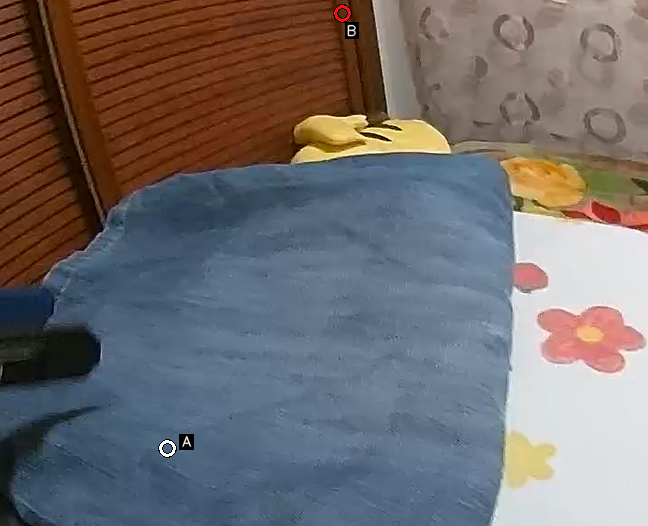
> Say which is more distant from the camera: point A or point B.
Point B
